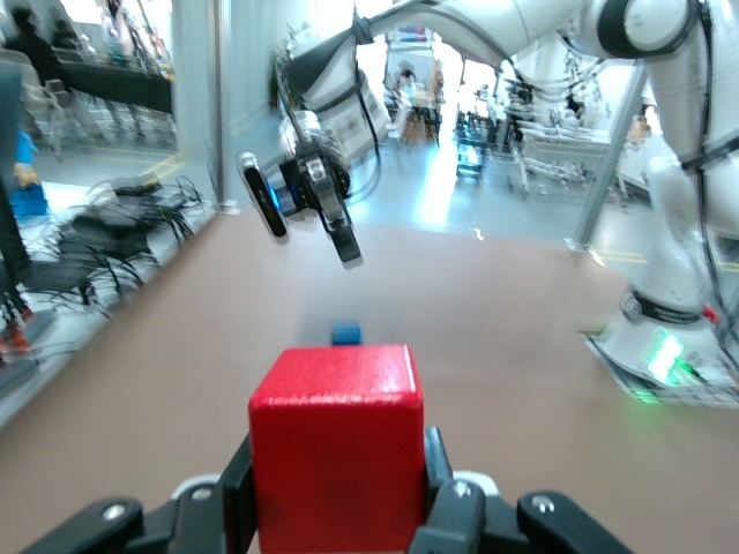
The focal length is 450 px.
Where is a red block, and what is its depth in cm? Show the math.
Location: (337, 410)
Opposite edges: (253, 451), (423, 447)
Apparent span = sqrt((423 - 253)**2 + (451 - 447)**2) = 170 px
Actual span ~ 4.8 cm
Depth = focal length * actual span / apparent span = 450 * 4.8 / 170 = 12.7 cm
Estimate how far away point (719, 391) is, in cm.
80.0
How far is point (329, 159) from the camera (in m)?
0.496
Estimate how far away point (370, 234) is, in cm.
137.6
